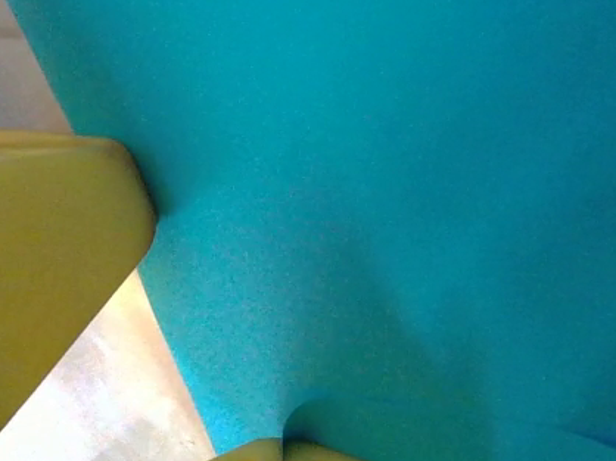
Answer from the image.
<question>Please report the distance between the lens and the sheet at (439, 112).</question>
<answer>I'd say 52 millimetres.</answer>
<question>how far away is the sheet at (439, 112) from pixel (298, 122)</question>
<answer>Approximately 16 millimetres.</answer>
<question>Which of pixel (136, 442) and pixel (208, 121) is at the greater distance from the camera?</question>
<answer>Probably pixel (136, 442).</answer>
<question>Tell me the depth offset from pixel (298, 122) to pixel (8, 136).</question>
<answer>It's 26 millimetres deeper.</answer>
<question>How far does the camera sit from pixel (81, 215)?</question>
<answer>About 73 millimetres.</answer>
